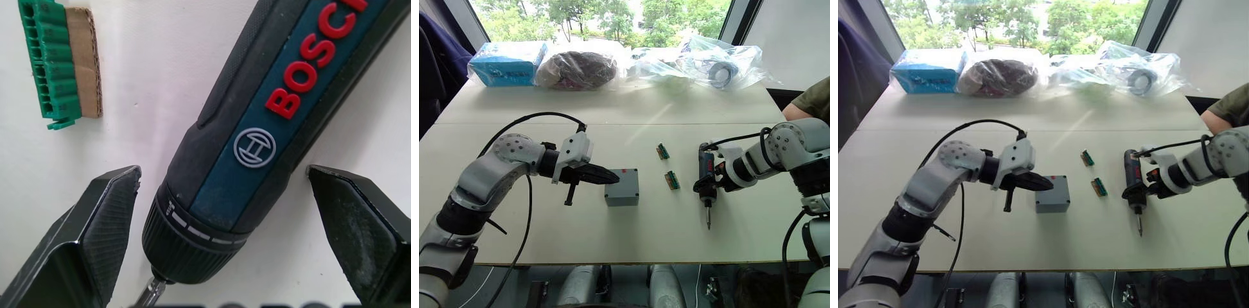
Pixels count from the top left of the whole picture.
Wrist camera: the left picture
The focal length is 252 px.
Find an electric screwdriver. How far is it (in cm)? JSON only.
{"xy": [270, 127], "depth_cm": 7.3}
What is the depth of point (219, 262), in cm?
9.5
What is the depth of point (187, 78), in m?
0.105
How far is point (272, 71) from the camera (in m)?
0.069
